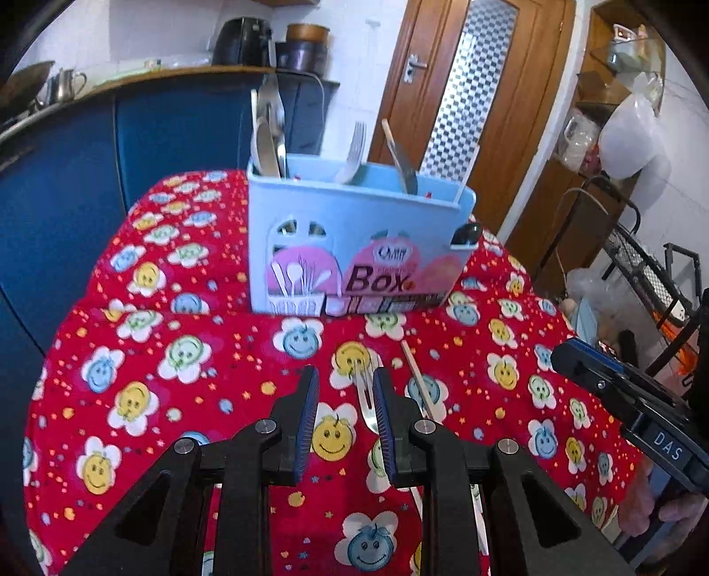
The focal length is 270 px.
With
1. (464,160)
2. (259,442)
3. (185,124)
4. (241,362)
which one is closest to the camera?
(259,442)

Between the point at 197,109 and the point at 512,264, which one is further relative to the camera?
the point at 197,109

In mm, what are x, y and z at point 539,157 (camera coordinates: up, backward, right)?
(787, -1046, 1028)

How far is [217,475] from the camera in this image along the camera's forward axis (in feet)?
0.201

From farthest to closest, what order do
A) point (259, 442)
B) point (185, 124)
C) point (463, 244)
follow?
point (185, 124)
point (463, 244)
point (259, 442)

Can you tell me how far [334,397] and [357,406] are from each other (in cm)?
1.7

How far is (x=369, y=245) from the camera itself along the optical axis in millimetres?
184

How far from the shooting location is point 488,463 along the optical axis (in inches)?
2.47

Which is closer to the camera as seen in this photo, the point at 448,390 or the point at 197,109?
the point at 448,390

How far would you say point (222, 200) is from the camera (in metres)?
0.330

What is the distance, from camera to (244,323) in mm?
200

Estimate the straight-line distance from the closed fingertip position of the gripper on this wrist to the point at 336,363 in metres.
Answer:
0.063

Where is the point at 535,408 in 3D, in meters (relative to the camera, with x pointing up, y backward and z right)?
(-0.092, -0.186, 0.163)

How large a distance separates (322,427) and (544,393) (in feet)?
0.671

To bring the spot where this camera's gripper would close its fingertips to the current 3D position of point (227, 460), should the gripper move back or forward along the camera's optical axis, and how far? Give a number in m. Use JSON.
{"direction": "back", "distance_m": 0.071}

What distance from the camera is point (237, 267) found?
9.71 inches

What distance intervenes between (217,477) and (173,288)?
21.4cm

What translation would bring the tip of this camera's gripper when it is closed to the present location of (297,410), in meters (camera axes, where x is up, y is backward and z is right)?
(-0.002, 0.043, -0.017)

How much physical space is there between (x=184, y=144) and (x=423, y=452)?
33.00 inches

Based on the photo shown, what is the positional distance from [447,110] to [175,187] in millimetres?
1386

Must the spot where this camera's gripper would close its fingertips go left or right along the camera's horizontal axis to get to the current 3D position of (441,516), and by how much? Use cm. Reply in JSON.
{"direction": "right", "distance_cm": 2.0}

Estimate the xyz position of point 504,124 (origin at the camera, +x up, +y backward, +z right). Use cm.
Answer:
(94.2, -103.8, 82.3)

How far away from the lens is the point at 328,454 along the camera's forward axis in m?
0.145

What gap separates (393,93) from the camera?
1.126 meters

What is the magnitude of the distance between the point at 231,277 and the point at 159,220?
146mm

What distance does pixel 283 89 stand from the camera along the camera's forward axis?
0.829 metres

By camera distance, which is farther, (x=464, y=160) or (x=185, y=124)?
(x=464, y=160)
